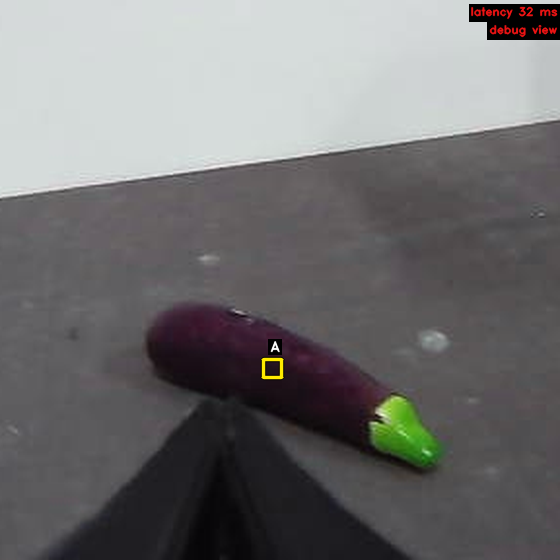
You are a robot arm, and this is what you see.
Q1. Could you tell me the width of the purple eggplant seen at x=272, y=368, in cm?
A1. About 3.9cm across.

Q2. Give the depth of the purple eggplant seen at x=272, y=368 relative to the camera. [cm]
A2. That's 41.9cm.

